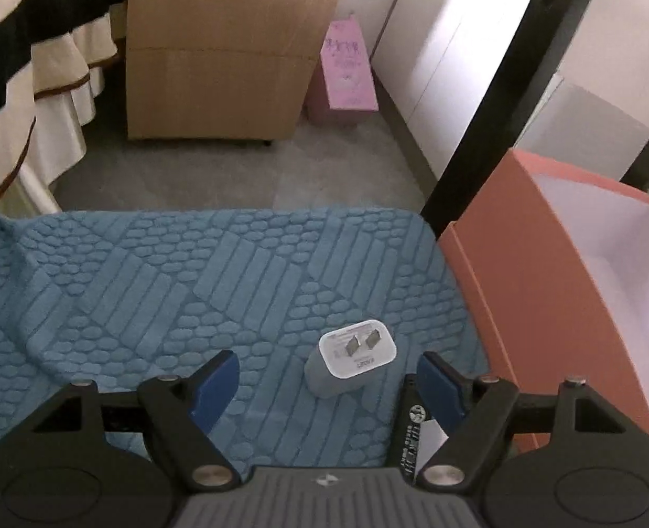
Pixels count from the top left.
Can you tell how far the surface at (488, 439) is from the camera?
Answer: 70 mm.
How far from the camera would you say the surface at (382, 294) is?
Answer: 289 mm.
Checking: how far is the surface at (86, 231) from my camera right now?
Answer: 251 mm.
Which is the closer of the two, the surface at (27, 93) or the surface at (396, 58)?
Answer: The surface at (27, 93).
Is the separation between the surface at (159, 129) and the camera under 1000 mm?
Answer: Yep.
